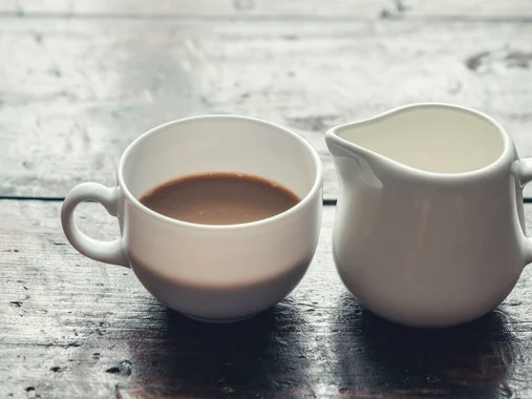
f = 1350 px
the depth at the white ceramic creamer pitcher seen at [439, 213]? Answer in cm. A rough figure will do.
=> 56
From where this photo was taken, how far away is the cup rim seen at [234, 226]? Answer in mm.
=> 552
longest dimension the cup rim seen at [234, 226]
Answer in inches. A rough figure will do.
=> 3
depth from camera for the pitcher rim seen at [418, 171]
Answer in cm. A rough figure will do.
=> 55
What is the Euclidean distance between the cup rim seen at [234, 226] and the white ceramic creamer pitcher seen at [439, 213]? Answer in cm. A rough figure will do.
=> 8
